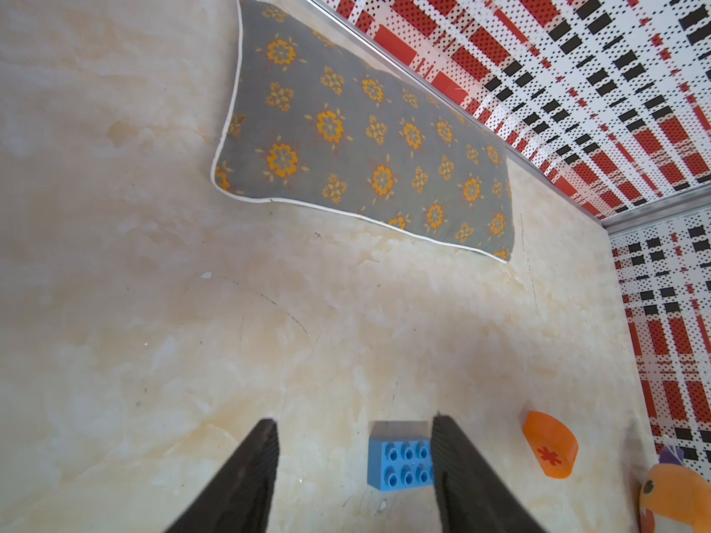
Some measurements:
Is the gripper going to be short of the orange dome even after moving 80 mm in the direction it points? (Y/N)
Y.
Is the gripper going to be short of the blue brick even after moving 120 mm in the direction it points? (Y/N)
N.
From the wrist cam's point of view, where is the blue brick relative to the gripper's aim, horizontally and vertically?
Right by 38 mm; down by 153 mm.
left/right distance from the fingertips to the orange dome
Right by 226 mm.
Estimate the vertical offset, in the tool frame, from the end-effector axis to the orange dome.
Down by 242 mm.
